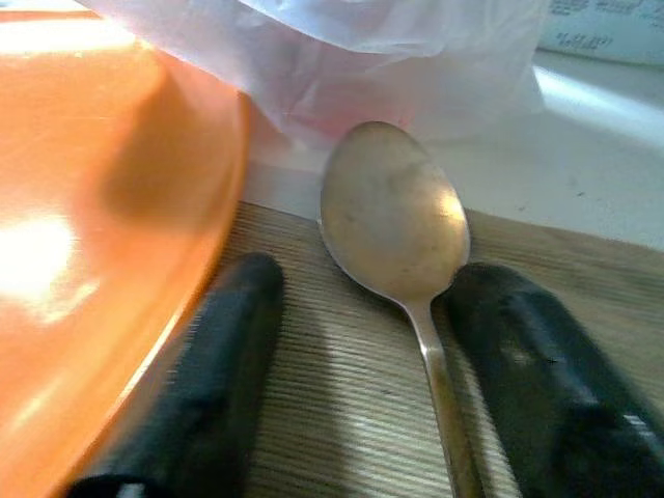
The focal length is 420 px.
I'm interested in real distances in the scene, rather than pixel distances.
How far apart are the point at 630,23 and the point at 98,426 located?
237 mm

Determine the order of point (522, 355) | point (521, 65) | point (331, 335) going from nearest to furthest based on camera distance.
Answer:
1. point (522, 355)
2. point (331, 335)
3. point (521, 65)

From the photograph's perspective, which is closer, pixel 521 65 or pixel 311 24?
pixel 311 24

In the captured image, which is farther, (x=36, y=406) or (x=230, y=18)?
(x=230, y=18)

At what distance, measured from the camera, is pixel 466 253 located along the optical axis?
0.361ft

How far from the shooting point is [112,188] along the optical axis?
11.8 cm

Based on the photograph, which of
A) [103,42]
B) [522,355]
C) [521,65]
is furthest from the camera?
[103,42]

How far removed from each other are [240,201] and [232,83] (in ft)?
0.120

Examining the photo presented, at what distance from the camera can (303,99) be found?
123 mm

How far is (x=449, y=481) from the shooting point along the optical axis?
0.253 ft

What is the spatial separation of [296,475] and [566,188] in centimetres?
11.9

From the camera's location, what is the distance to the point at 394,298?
101 millimetres

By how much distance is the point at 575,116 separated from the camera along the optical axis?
0.539 feet

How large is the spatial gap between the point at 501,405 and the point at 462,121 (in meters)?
0.103

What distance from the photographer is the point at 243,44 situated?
115 millimetres

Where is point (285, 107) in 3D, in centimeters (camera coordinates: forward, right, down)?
(12.6, -1.4, -4.2)

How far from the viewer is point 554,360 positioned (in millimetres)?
62

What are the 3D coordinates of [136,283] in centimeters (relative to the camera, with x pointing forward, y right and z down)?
(9.7, -4.5, 0.9)

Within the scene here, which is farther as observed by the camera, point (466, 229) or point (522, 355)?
point (466, 229)

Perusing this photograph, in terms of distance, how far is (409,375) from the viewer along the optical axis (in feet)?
0.299

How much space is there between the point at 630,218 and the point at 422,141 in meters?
0.068

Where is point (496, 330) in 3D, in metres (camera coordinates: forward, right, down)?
(0.077, 0.031, 0.016)

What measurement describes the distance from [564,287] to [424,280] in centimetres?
3.8
